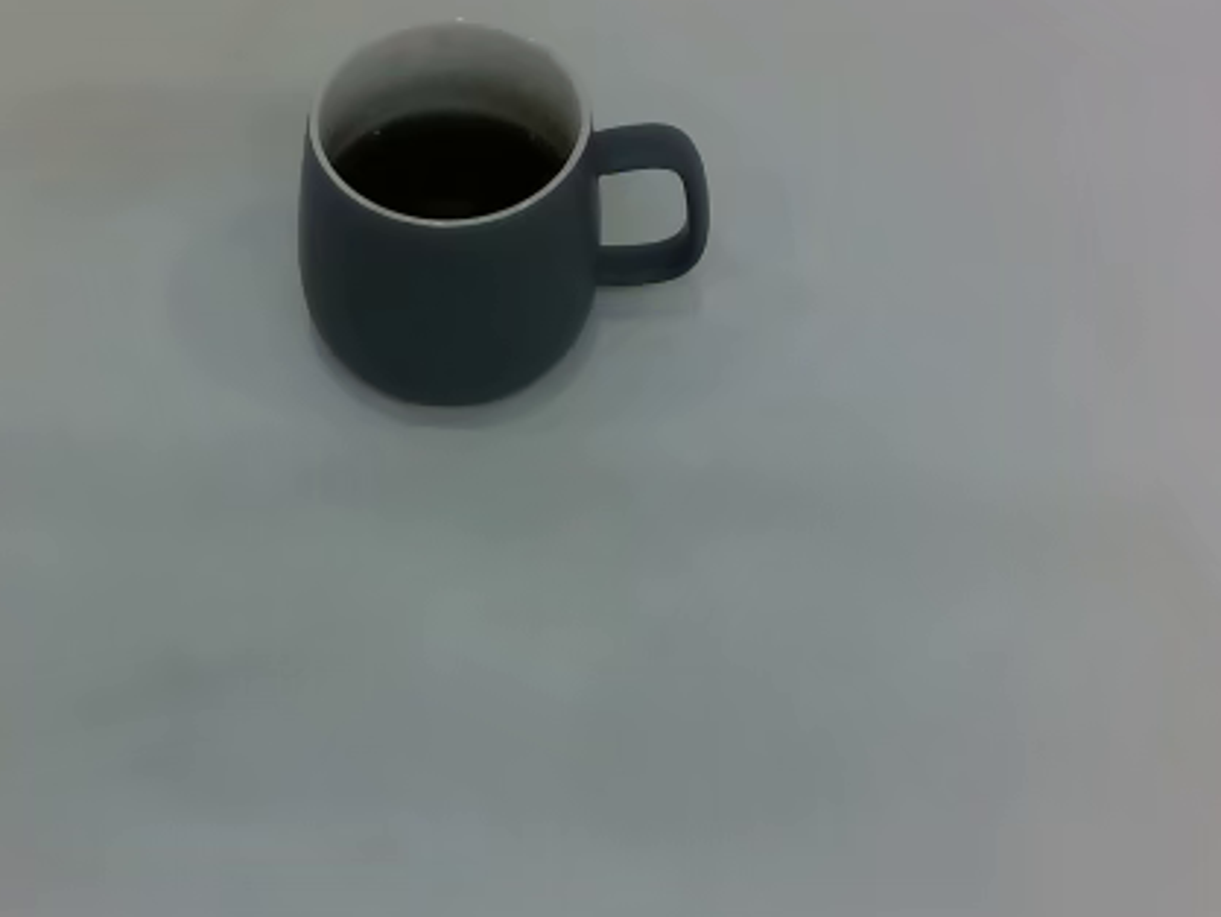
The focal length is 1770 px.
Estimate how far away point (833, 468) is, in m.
0.56
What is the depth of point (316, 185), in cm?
52.8
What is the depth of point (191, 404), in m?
0.58
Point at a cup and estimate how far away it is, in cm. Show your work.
Location: (454, 273)
Edges: (383, 391), (569, 77)
Apparent size = √((569 − 383)² + (391 − 77)²) = 365 px
Actual size ≈ 11.2 cm
Distance from the camera = focal length × actual size ÷ apparent size = 1770 × 11.2 ÷ 365 = 54.3 cm
